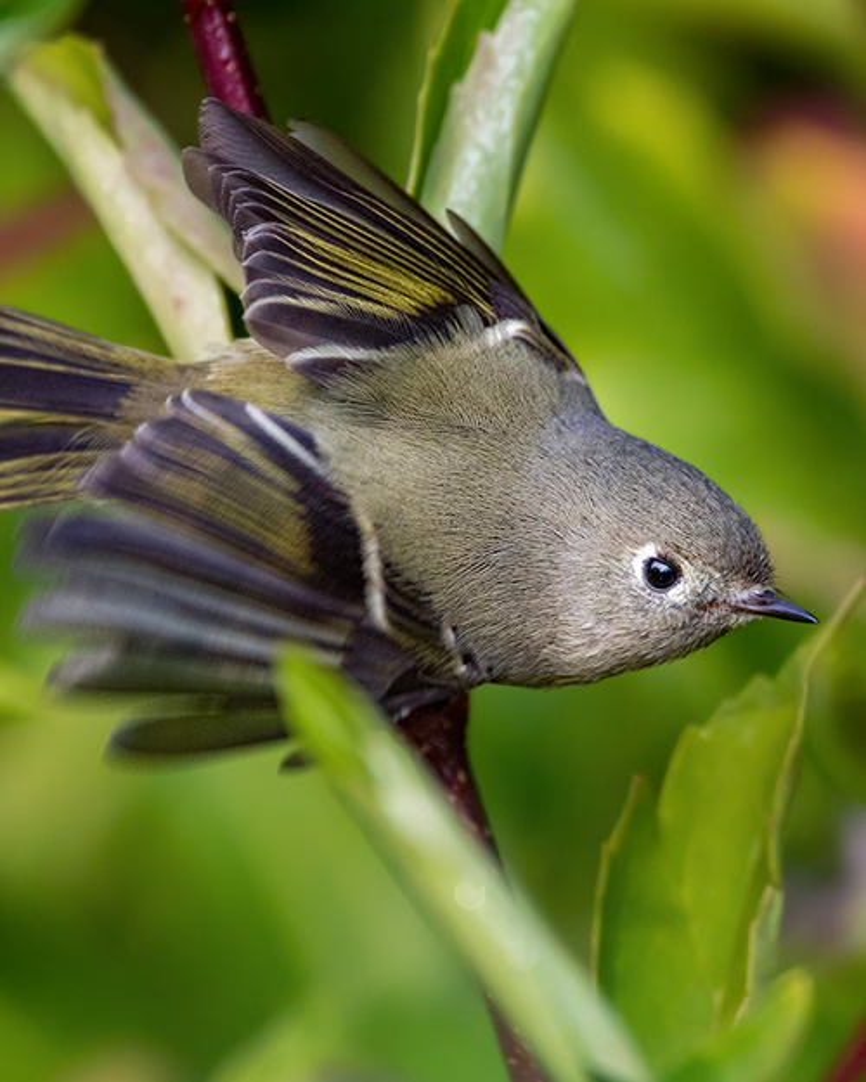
Checking: how far is the long narrow leaf at 120,193 from my camera right now? (Unit: centimeters)
Answer: 20.6cm
